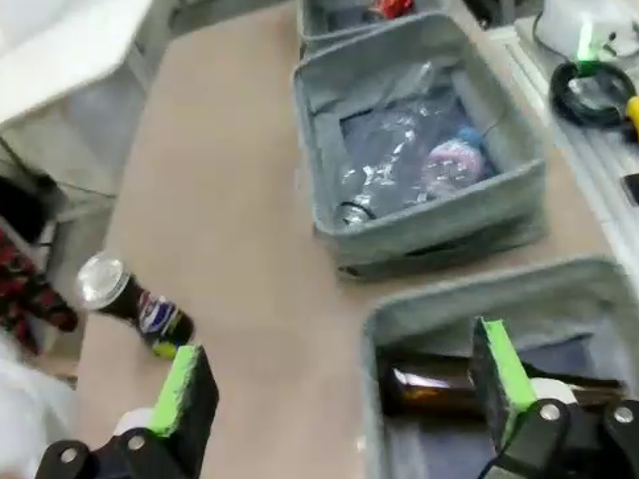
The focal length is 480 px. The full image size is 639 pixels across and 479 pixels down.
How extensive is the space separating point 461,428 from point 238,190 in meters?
0.391

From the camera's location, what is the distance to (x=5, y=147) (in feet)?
6.855

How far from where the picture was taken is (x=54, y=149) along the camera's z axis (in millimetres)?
1870

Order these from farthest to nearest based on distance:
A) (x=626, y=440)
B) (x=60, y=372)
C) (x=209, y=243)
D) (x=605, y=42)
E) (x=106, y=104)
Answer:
(x=106, y=104) > (x=60, y=372) > (x=605, y=42) > (x=209, y=243) > (x=626, y=440)

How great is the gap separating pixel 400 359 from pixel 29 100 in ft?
3.819

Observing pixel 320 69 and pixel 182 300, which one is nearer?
pixel 182 300

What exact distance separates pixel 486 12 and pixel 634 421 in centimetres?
214.1

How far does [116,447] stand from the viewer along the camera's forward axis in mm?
95

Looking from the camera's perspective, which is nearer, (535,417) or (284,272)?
(535,417)

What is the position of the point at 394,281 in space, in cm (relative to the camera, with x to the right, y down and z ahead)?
(7.3, 4.2, 46.3)

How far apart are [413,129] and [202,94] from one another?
403 millimetres

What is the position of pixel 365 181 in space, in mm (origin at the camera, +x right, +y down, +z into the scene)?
(44, -56, 461)

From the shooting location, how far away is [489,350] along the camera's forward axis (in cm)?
12.6

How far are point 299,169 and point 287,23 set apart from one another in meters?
0.417

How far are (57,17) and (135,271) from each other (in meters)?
1.904

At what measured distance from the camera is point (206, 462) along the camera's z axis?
397 mm

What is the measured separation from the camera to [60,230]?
2104 mm

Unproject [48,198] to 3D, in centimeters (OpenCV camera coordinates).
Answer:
(-145.0, -20.6, 227.2)

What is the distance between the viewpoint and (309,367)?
1.416 ft

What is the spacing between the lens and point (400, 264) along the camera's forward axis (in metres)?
0.456

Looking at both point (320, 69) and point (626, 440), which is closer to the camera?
point (626, 440)

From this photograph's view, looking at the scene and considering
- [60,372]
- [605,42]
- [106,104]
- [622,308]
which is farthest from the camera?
[106,104]

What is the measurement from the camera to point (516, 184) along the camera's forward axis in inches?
14.83
